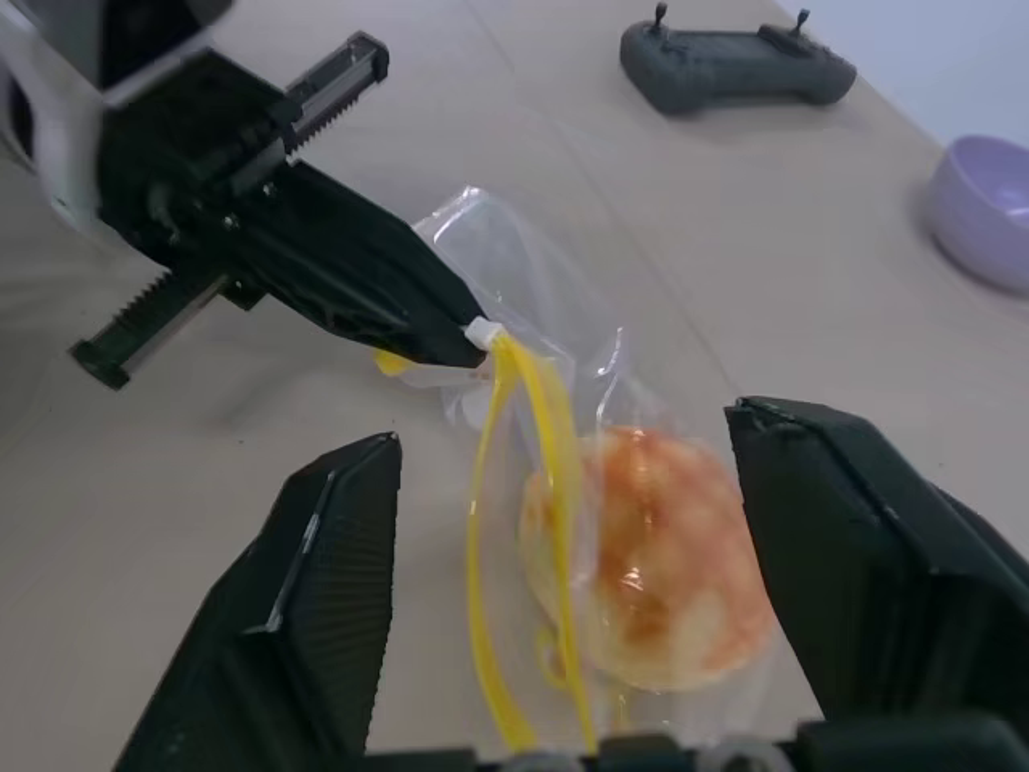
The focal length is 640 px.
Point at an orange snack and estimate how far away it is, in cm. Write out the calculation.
Location: (677, 610)
Opposite edges: (673, 689), (680, 442)
Apparent size = √((680 − 673)² + (689 − 442)²) = 247 px
True size ≈ 8.5 cm
Depth = focal length × true size ÷ apparent size = 640 × 8.5 ÷ 247 = 22.0 cm
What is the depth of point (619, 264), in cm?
33.8
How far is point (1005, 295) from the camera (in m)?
0.42
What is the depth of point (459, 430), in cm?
25.8
